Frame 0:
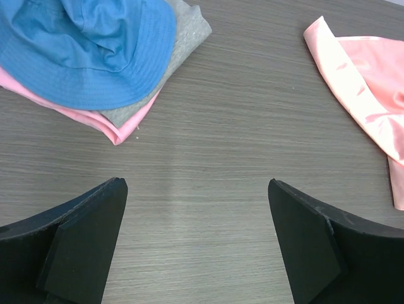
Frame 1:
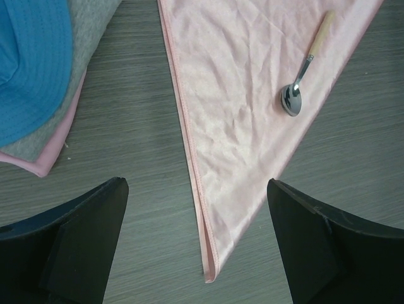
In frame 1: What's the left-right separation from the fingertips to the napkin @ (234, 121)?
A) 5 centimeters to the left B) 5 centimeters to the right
B
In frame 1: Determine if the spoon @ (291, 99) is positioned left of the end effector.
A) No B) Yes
A
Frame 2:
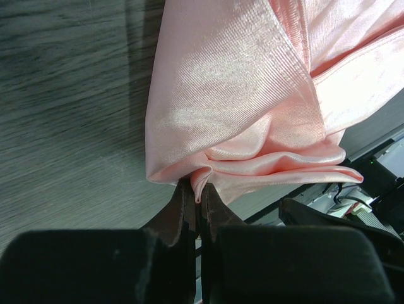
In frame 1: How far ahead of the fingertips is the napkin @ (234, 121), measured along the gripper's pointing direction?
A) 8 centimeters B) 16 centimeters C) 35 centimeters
B
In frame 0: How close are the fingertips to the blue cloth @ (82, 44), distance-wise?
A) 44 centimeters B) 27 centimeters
B
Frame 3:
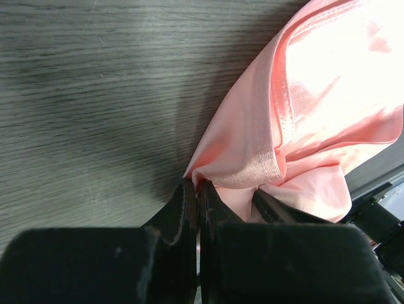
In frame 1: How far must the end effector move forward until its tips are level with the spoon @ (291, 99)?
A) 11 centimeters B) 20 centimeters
B
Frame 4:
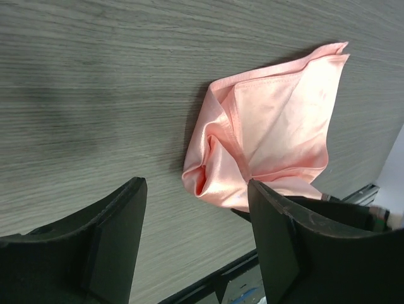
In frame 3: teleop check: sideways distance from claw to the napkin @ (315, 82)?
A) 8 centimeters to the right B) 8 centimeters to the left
A
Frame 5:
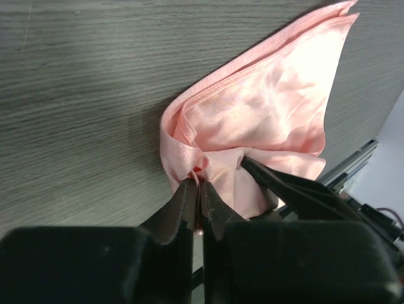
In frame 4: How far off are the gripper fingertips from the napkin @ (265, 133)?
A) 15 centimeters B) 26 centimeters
A
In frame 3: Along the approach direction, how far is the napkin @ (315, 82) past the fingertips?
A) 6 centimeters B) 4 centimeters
A
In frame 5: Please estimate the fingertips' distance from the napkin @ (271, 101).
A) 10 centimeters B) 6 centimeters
A
